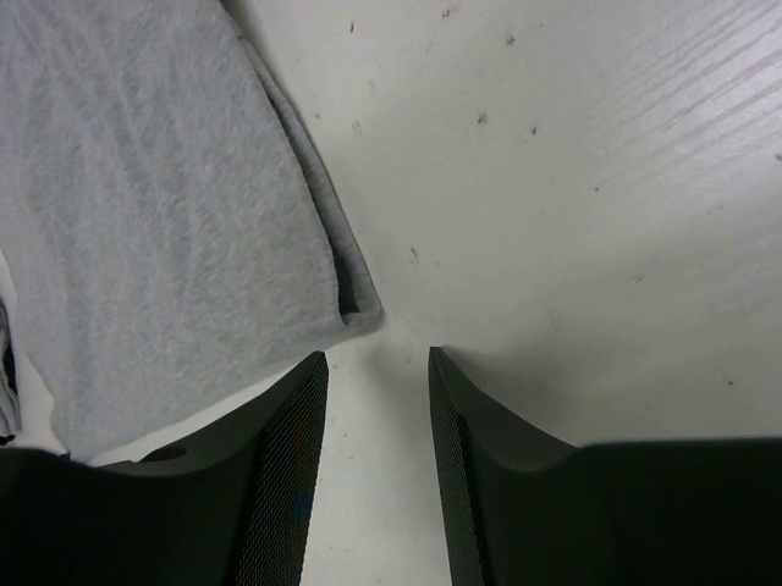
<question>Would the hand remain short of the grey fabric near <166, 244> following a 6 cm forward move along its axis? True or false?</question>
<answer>True.</answer>
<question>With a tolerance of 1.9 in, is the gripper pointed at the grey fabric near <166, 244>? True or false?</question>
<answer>False.</answer>
